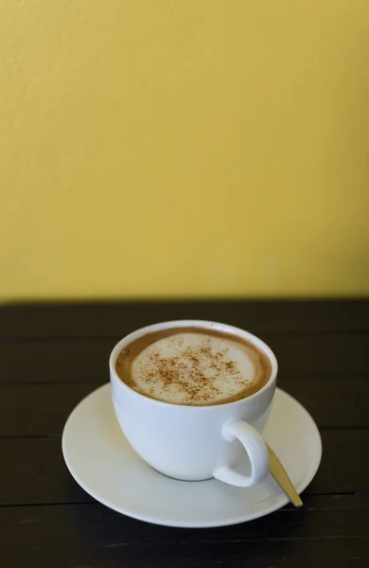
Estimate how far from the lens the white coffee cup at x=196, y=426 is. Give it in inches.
Roughly 18.9 inches from the viewpoint.
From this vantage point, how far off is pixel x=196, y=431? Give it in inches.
Roughly 18.9 inches from the viewpoint.
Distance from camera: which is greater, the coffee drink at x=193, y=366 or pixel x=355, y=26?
It's pixel x=355, y=26.
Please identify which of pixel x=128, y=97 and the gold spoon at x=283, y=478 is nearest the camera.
The gold spoon at x=283, y=478 is nearer.
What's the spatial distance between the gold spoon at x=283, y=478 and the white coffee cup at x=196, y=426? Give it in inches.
Looks like 2.5 inches.
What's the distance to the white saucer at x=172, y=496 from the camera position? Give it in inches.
About 19.5 inches.
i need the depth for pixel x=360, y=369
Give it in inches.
I'd say 25.6 inches.
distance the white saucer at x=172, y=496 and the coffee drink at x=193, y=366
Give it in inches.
Just about 3.2 inches.
